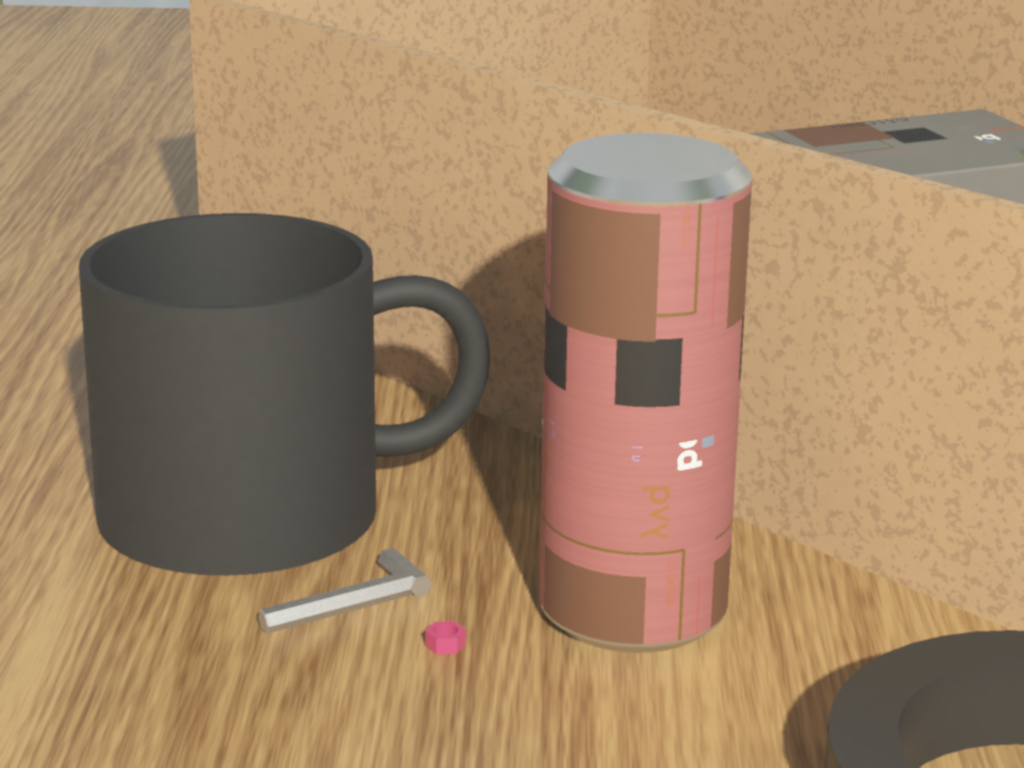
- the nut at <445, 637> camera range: 23 inches.
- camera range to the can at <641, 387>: 22 inches.
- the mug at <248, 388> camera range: 24 inches.
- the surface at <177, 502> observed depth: 24 inches.
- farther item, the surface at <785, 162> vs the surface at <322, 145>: The surface at <322, 145>.
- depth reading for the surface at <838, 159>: 24 inches.
